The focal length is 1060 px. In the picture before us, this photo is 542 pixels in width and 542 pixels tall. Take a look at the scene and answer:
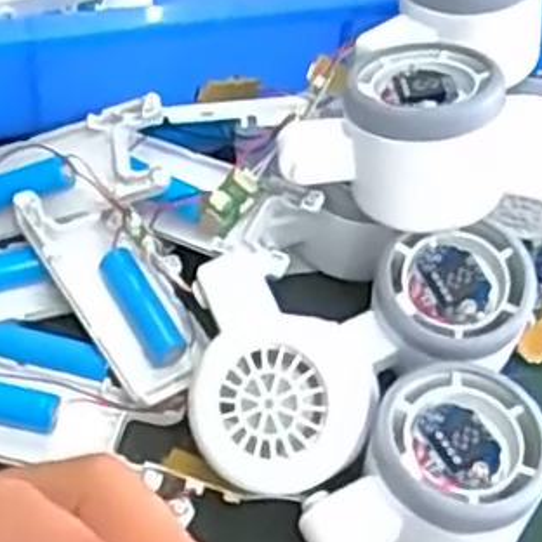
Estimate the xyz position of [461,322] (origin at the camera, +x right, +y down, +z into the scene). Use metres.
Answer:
(0.070, 0.018, 0.392)

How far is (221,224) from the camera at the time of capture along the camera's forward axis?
427mm

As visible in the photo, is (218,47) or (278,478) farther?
(218,47)

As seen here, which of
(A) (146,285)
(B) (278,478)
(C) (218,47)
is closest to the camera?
(B) (278,478)

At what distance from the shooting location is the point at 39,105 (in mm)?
464

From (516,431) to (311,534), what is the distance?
0.251 ft

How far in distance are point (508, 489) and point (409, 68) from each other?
156 mm

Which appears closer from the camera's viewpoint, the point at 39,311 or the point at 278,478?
the point at 278,478

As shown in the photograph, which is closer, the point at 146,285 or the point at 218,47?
the point at 146,285

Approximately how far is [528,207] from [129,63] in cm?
18.2

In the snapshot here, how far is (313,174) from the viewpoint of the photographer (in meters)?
0.39

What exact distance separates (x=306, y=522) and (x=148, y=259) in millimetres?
114

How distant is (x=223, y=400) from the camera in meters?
0.36

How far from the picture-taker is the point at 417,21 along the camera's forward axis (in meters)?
0.42

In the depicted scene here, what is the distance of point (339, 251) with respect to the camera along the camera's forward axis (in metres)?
0.44

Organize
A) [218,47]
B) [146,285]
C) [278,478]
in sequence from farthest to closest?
[218,47], [146,285], [278,478]

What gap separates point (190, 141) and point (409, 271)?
4.63 inches

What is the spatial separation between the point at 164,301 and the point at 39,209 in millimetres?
66

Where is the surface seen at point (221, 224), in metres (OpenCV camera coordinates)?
(-0.020, -0.019, 0.427)

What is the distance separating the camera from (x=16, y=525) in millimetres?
213

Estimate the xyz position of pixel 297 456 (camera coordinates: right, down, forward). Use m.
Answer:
(0.009, 0.059, 0.351)

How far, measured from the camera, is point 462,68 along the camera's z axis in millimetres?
389

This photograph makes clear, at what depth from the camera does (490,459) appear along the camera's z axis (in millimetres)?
359
